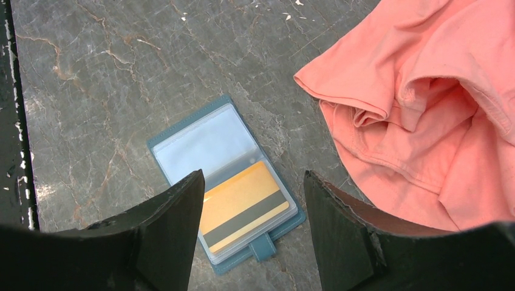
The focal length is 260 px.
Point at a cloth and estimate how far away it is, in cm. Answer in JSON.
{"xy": [410, 82], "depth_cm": 21.8}
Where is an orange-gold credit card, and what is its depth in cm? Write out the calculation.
Pixel: (245, 200)
Endpoints: (222, 183), (251, 230)
Apparent span = √((251 - 222)² + (230 - 183)²) = 55 px
Physical span ≈ 5.4 cm
Distance = focal length · physical span / apparent span = 260 · 5.4 / 55 = 25.5 cm
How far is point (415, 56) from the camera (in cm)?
24.6
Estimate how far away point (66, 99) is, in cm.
30.5
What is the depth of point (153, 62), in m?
0.311
